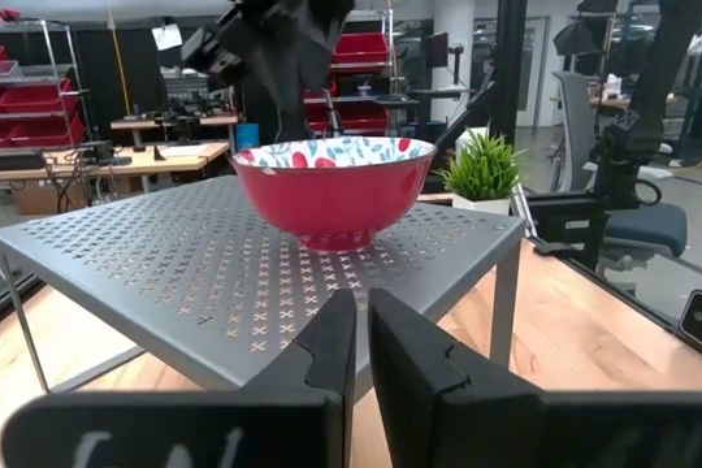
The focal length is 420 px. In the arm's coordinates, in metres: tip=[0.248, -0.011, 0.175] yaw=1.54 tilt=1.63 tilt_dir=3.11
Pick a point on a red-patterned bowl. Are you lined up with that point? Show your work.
Red-patterned bowl: at (334, 187)
Where the gripper would land, going straight down: (364, 420)
Gap right in the image ~ -0.005 m
Gap up in the image ~ 0.103 m
Image right, in the arm's axes = (cos(yaw), sin(yaw)) = (cos(1.54), sin(1.54)) = (0.031, 1.000)
Image up, in the arm's axes = (-sin(yaw), cos(yaw)) = (-1.000, 0.031)
Move = gap right * image right + gap up * image up = -0.005 * (0.031, 1.000) + 0.103 * (-1.000, 0.031) = (-0.103, -0.002) m
Goal = tip + move = (0.248, -0.011) + (-0.103, -0.002) = (0.145, -0.013) m
Distance to move = sqrt((-0.103)**2 + (-0.002)**2) = 0.103 m
Lined up (within 0.02 m)? 0.103 >= 0.02, so no
